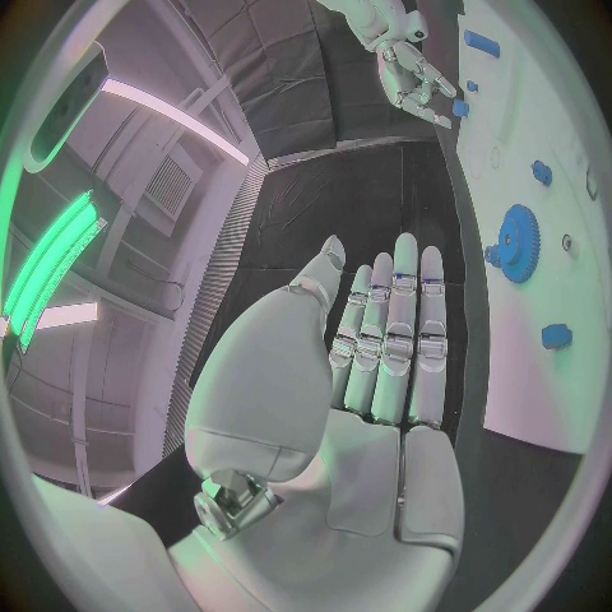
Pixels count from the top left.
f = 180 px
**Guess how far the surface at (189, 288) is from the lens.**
Roughly 1.617 m from the viewpoint.

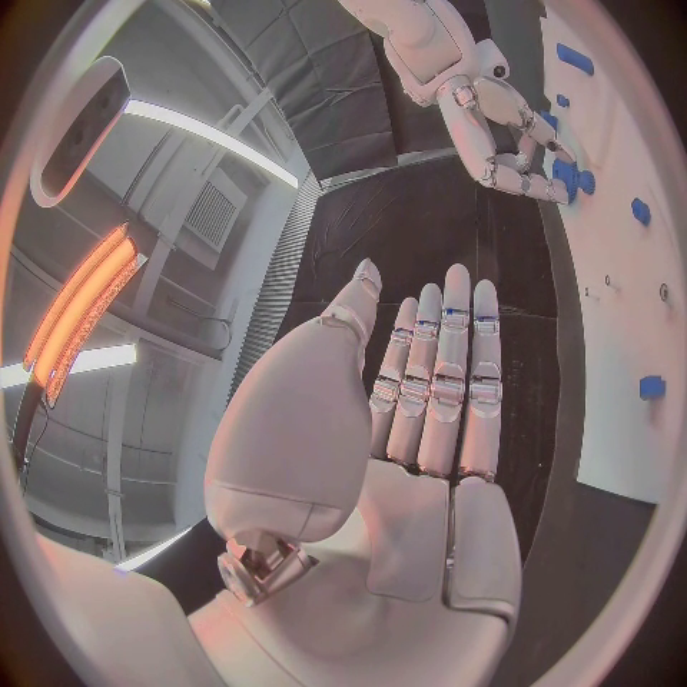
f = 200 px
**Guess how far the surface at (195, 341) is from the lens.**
Roughly 1.696 m from the viewpoint.

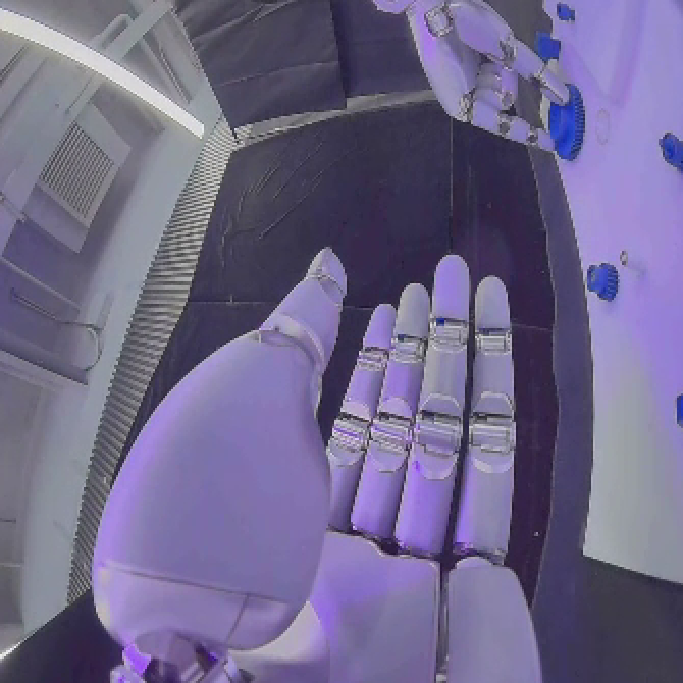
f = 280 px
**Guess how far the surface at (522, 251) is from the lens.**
Roughly 0.682 m from the viewpoint.

